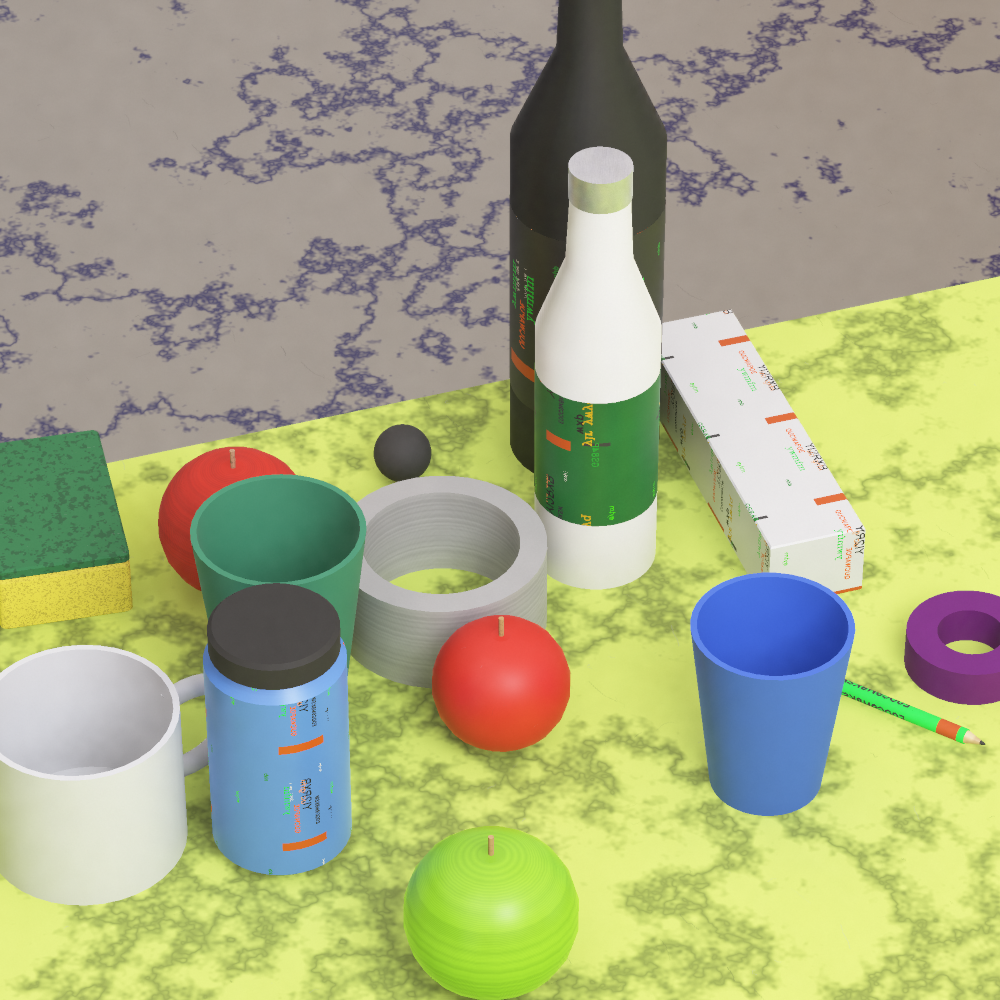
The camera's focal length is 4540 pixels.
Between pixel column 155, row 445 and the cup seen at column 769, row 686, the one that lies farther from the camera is pixel column 155, row 445.
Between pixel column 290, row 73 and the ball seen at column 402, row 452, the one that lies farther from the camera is pixel column 290, row 73.
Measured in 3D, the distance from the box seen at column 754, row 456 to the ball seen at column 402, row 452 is 0.18 meters.
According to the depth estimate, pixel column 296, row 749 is 2.01 meters from the camera.
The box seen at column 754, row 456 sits 2.23 meters from the camera.
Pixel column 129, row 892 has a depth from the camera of 2.05 meters.
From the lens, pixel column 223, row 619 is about 2.00 meters away.
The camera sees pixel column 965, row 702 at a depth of 2.15 meters.
